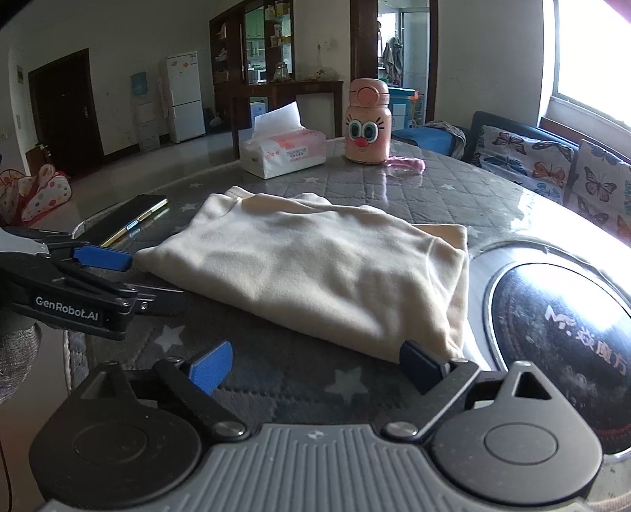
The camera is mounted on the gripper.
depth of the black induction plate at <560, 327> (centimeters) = 19.1
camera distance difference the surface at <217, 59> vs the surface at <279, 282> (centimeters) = 340.3
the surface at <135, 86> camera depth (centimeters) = 322.1
